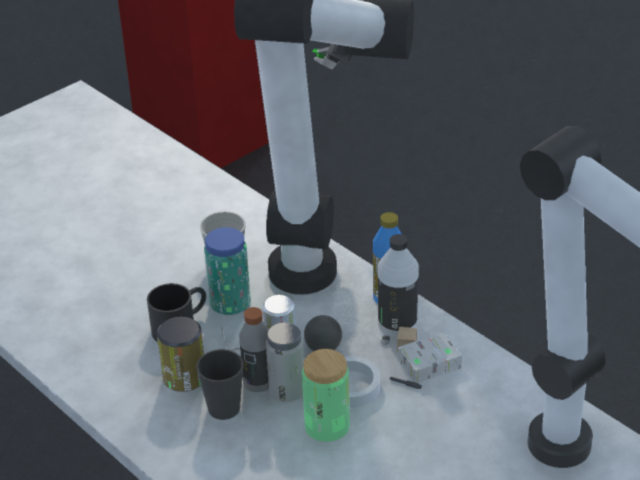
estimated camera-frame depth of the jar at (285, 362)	2.20 metres
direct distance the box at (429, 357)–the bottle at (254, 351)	0.30 metres
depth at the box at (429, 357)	2.30 metres
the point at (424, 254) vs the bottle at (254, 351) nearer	The bottle at (254, 351)
